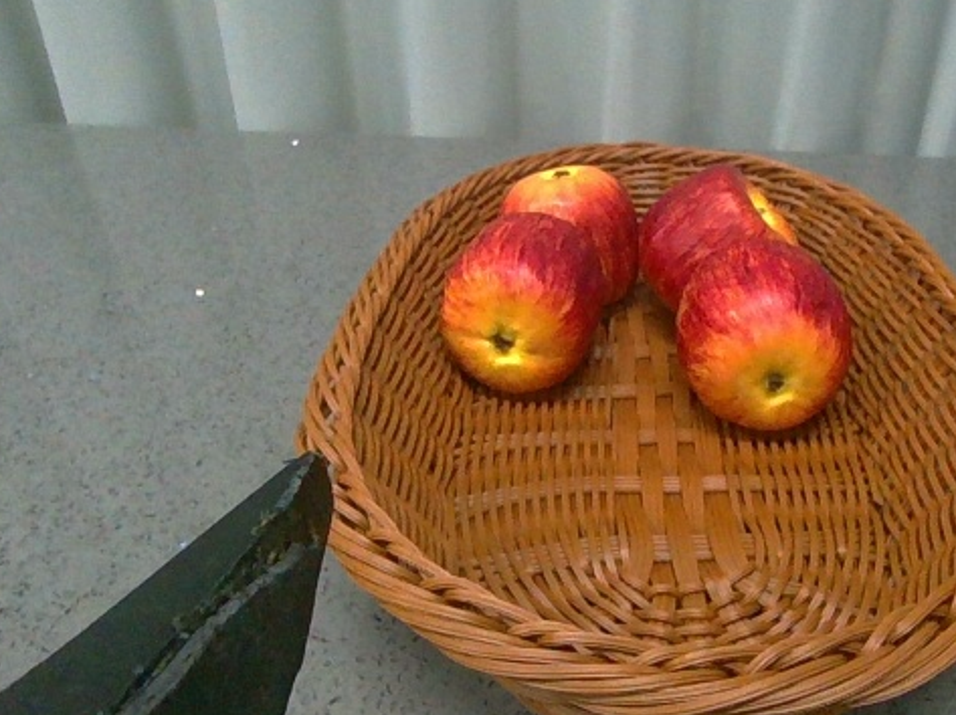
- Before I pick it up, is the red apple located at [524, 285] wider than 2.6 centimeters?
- yep
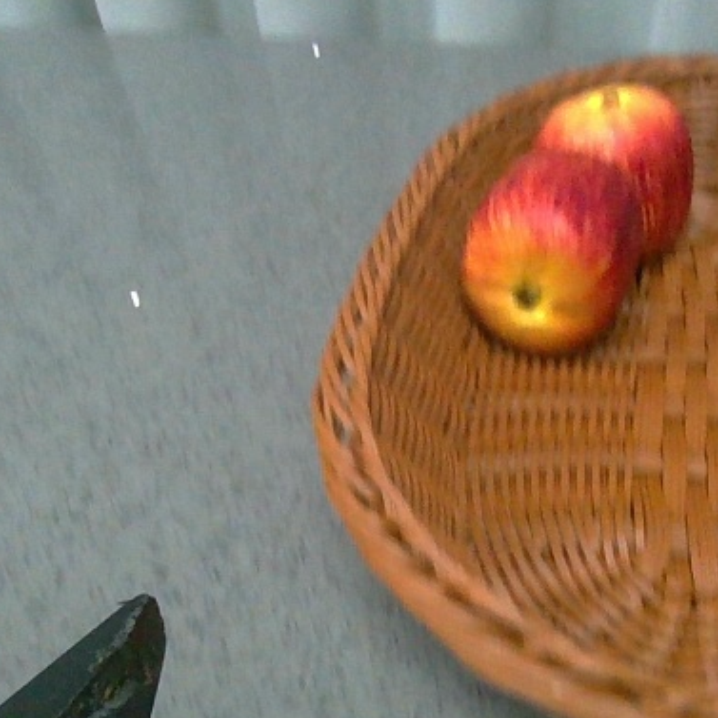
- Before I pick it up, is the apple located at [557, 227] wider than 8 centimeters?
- nope
